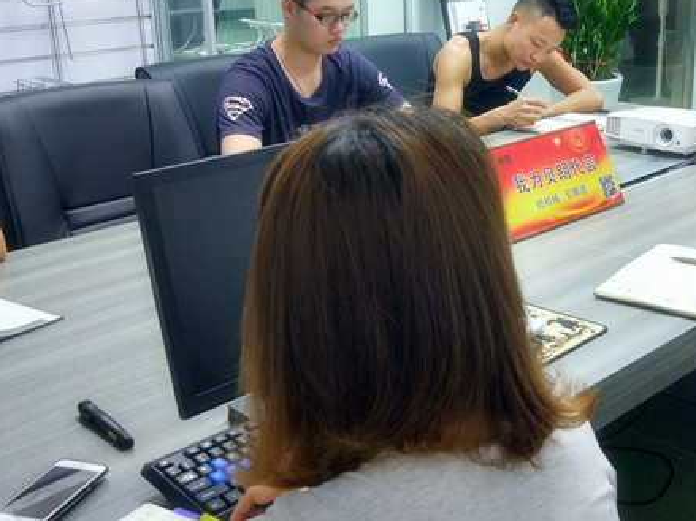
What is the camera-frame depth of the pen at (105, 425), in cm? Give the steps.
Opposite edges: (77, 405), (132, 448)
Actual span across the line of sight ≈ 9.0 cm
Span in the image = √((132 − 77)² + (448 − 405)²) = 70 px
Focal length ≈ 1020 px
Distance = focal length × actual span ÷ span in the image = 1020 × 9.0 ÷ 70 = 131.1 cm
